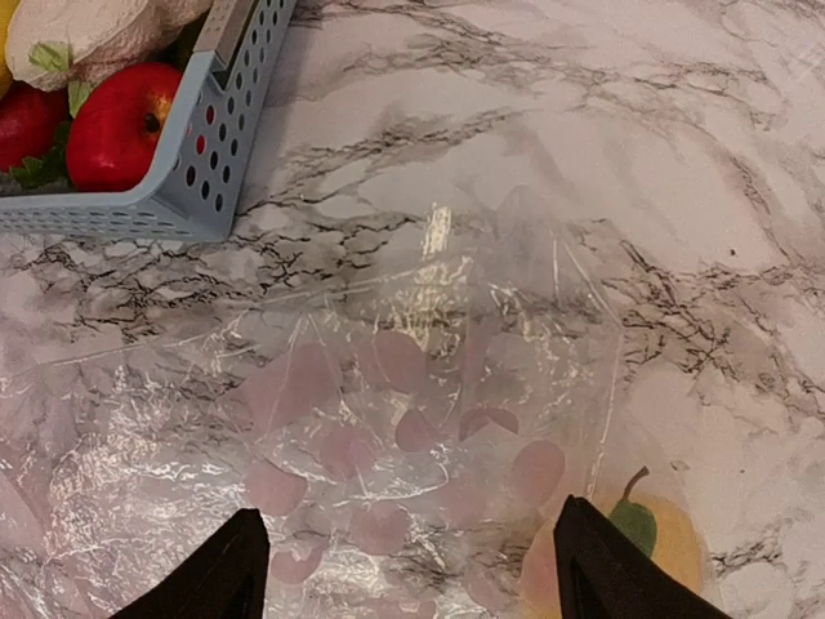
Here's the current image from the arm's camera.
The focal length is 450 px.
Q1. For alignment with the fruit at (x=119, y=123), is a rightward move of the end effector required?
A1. no

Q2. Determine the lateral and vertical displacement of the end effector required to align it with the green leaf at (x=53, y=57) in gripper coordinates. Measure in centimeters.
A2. 15.6 cm left, then 12.7 cm up

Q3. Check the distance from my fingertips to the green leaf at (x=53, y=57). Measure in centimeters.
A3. 22.7 cm

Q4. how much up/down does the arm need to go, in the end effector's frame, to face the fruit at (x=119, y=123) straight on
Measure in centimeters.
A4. 9.0 cm up

